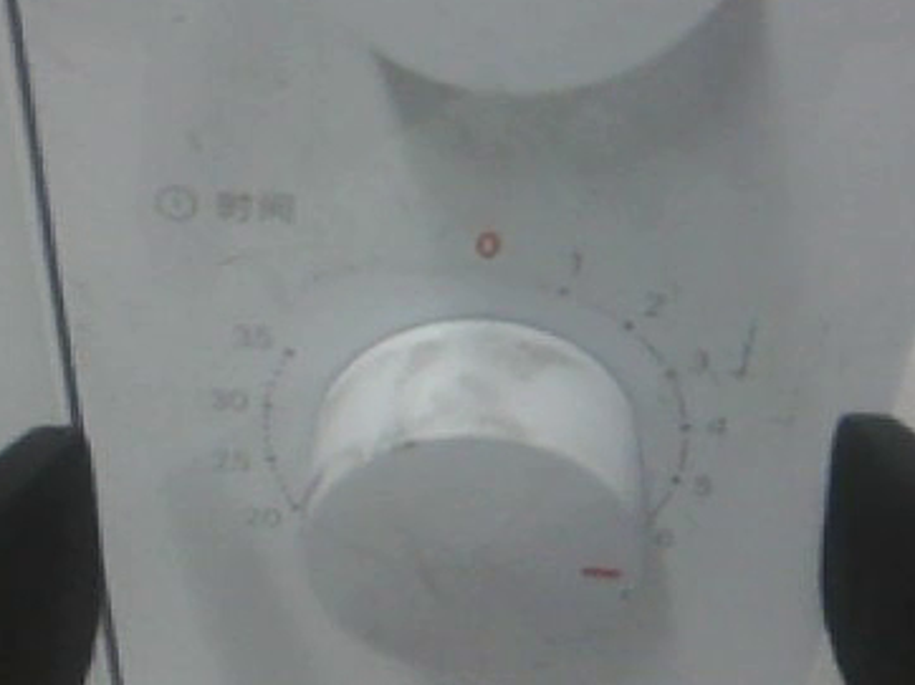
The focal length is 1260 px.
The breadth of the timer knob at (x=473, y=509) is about 3 centimeters.
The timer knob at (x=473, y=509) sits 13 centimeters from the camera.
